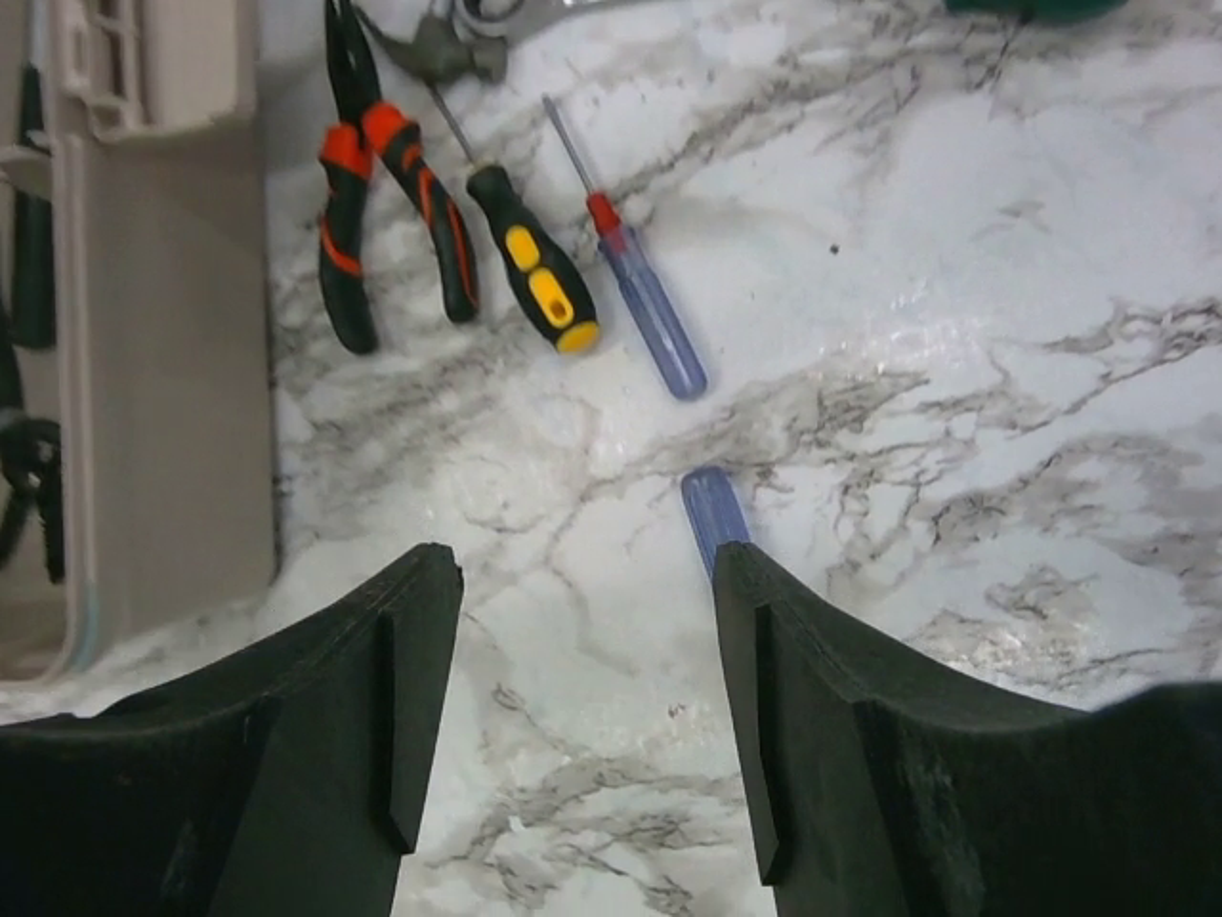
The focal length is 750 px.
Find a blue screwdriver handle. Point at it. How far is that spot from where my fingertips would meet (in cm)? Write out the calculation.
Where the fingertips would meet: at (585, 562), depth ≈ 14.9 cm
Blue screwdriver handle: at (711, 518), depth ≈ 27.3 cm
Ahead = object depth - fingertip depth = 27.3 - 14.9 = 12.4 cm
Right of the fingertips ≈ 4.1 cm
Down from the fingertips ≈ 0.1 cm
Straight-line distance = √(ahead² + right² + down²) = √(12.4² + 4.1² + 0.1²) = 13.1 cm
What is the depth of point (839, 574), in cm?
27.5
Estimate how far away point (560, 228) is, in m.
0.302
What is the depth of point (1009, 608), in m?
0.262
